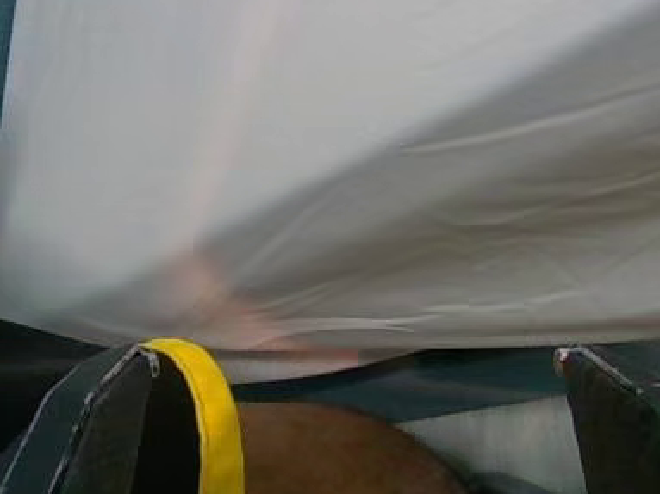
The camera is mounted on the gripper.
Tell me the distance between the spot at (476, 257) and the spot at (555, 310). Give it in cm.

5.7 cm

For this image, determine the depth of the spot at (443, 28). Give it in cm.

26.8 cm

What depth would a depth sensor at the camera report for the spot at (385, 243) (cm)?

33.2 cm

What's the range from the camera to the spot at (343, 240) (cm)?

33.7 cm

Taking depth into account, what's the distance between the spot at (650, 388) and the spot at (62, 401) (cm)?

7.4 cm

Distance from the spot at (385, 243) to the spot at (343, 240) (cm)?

2.0 cm

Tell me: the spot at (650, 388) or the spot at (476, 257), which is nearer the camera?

the spot at (650, 388)

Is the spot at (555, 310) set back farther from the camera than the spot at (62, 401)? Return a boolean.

true

